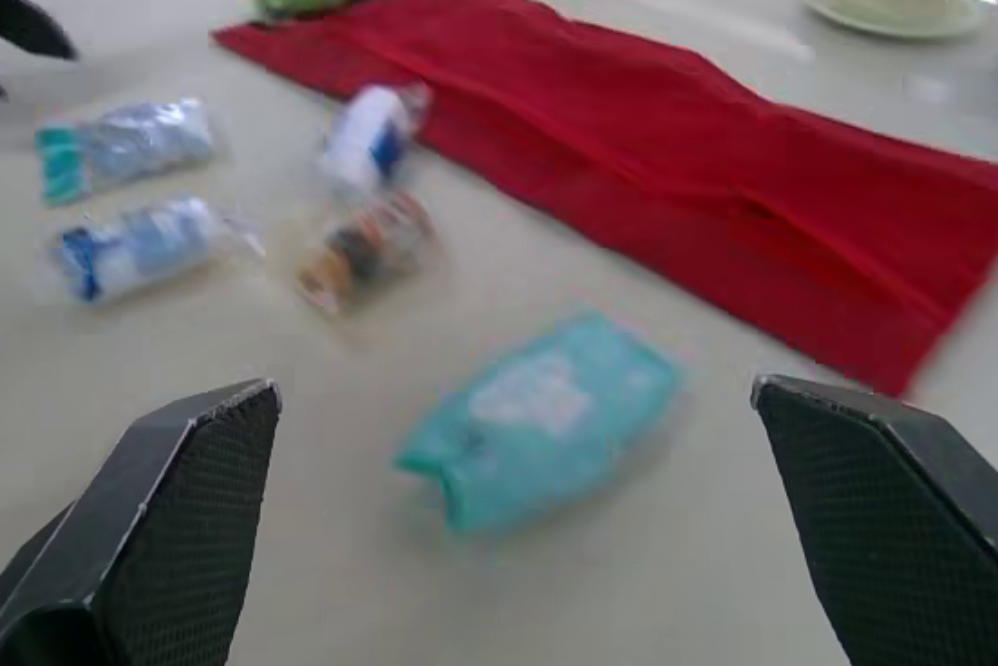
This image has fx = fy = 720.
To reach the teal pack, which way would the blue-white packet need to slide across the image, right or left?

right

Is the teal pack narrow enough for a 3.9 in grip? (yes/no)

yes

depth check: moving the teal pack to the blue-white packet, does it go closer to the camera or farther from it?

farther

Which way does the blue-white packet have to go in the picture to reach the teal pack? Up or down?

down

